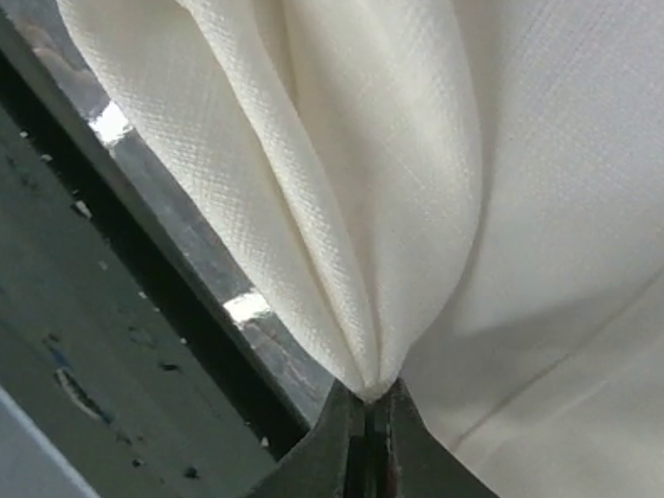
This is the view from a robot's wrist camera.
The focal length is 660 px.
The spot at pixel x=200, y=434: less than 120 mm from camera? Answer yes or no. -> no
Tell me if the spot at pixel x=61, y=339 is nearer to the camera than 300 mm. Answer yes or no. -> yes
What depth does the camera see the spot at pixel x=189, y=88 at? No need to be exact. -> I'd say 122 mm.
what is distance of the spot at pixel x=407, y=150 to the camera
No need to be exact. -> That's 121 mm.
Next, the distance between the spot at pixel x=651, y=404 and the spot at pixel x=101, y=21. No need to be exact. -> That's roughly 131 mm.
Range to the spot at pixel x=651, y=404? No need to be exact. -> About 134 mm.
